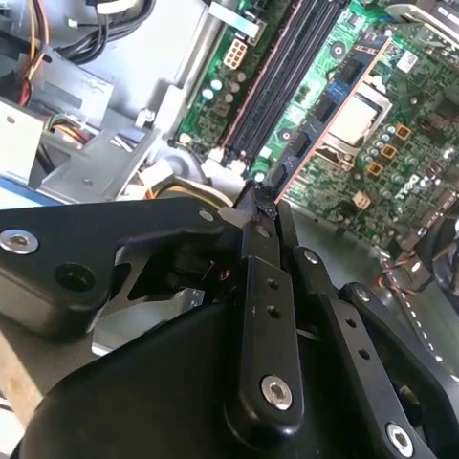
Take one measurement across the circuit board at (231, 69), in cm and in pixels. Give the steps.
True span ≈ 3.4 cm
Edge pixels: (211, 59), (251, 80)
Apparent span = √((251 − 211)² + (80 − 59)²) = 45 px
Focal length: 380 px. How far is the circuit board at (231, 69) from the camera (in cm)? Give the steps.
Depth = focal length × true span / apparent span = 380 × 3.4 / 45 = 28.7 cm
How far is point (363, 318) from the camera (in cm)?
10.6
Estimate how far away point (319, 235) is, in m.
0.346
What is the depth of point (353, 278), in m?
0.305
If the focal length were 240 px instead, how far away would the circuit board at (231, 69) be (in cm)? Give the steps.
Depth = focal length × true span / apparent span = 240 × 3.4 / 45 = 18.1 cm
